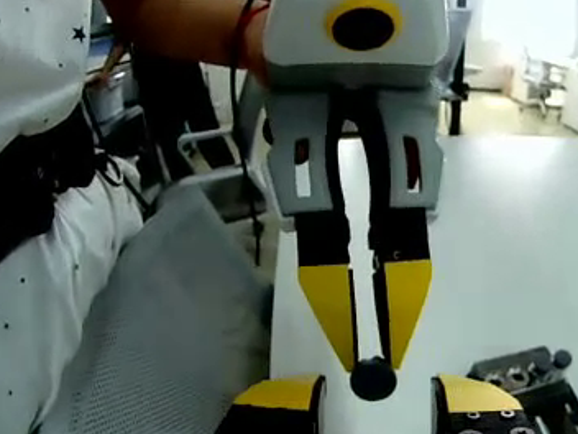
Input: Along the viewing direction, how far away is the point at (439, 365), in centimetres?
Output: It's roughly 30.7 centimetres from the lens.
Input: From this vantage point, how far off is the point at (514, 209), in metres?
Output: About 0.520 metres from the camera.
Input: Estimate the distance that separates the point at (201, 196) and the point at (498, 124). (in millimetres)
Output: Estimated: 3792 millimetres.
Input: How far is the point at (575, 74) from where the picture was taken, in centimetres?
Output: Somewhere near 276.5 centimetres.
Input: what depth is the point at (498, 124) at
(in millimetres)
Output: It's roughly 3200 millimetres from the lens.
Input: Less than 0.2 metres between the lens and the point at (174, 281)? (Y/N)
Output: N
